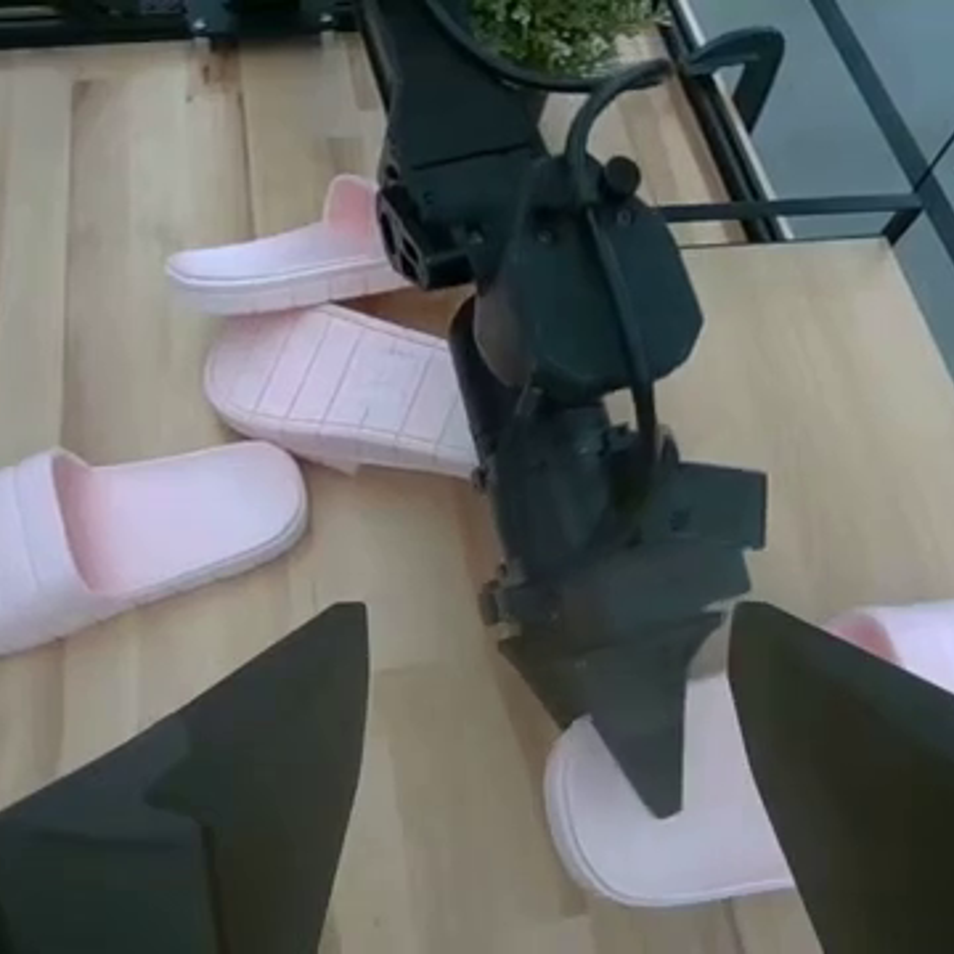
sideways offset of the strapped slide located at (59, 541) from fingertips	24.2 centimetres left.
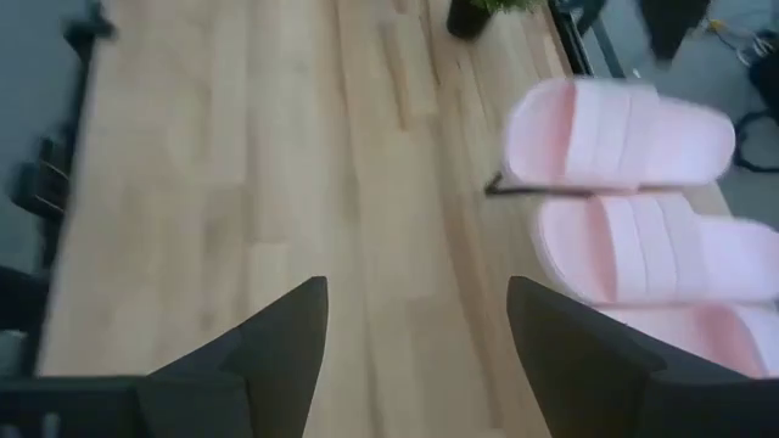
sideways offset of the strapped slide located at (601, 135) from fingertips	18.4 centimetres right.
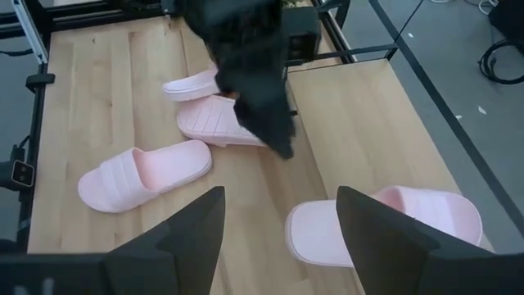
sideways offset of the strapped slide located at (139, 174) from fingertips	22.9 centimetres left.
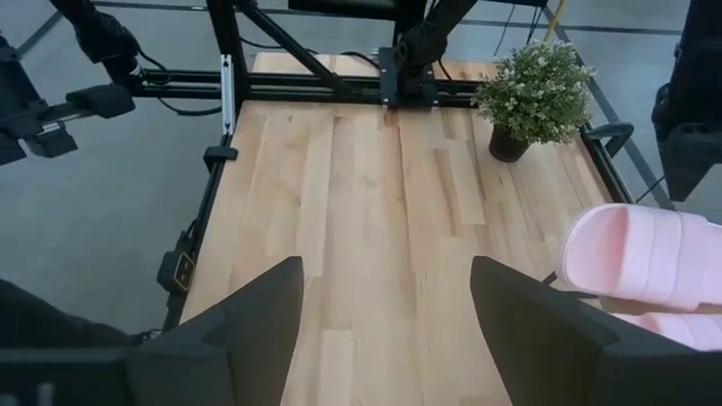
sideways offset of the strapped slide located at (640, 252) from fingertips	27.9 centimetres right.
